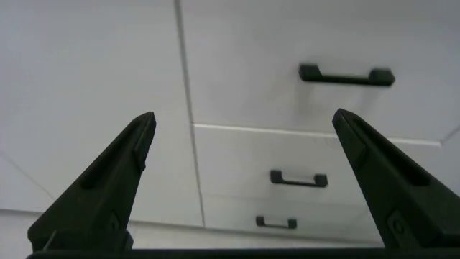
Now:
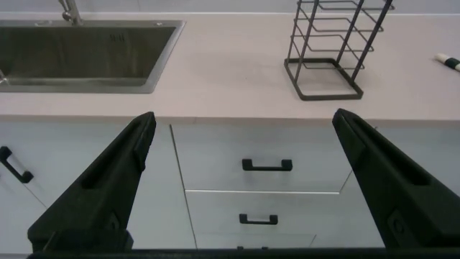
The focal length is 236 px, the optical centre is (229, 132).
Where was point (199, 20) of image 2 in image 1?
out of view
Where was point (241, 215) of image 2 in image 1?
[273, 171]
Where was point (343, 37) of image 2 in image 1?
out of view
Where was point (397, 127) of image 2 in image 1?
out of view
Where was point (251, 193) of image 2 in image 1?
[299, 132]
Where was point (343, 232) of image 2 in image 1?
hidden
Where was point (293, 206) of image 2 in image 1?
hidden
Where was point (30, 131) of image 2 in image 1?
out of view
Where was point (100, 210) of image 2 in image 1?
on the gripper
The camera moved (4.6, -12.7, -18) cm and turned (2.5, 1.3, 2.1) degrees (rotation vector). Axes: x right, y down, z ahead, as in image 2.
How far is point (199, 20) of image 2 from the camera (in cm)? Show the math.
In image 1: out of view, so can't triangulate
Depth ≈ 74.9 cm
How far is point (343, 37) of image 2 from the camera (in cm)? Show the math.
In image 1: out of view, so can't triangulate
Depth ≈ 63.1 cm
